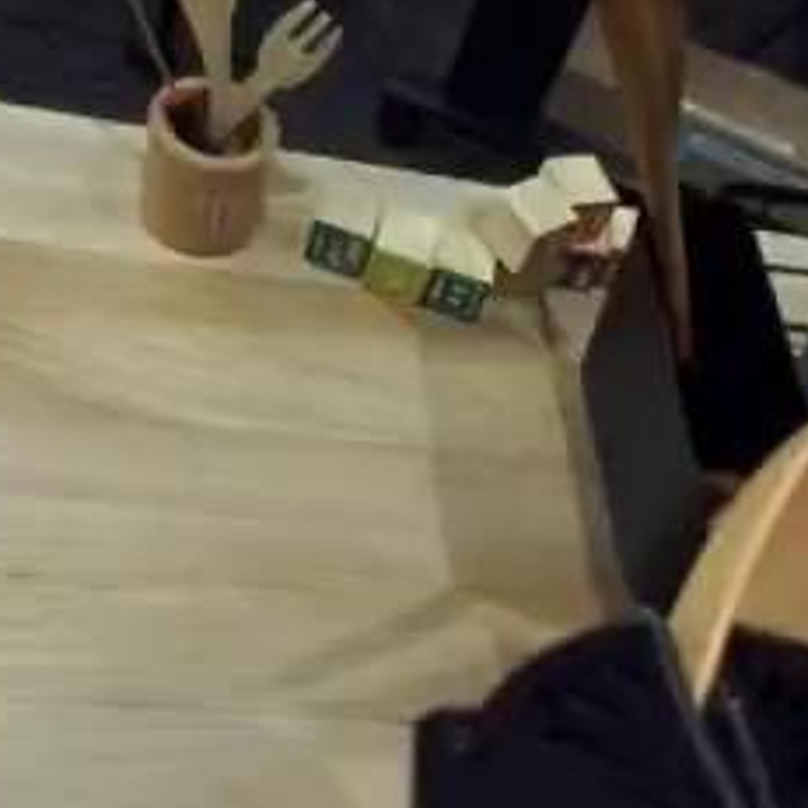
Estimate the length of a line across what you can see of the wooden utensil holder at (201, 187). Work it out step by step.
Actual span ~ 5.8 cm
Opposite edges: (143, 161), (268, 174)
Span in the image = sqrt((268 - 143)**2 + (174 - 161)**2) = 126 px
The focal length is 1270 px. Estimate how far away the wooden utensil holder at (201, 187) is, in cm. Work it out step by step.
Depth = focal length * actual span / span in the image = 1270 * 5.8 / 126 = 58.5 cm
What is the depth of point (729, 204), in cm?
53.7
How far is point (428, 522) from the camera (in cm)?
58.0
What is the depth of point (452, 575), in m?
0.569
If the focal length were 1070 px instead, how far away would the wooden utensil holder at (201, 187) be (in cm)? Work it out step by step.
Depth = focal length * actual span / span in the image = 1070 * 5.8 / 126 = 49.3 cm
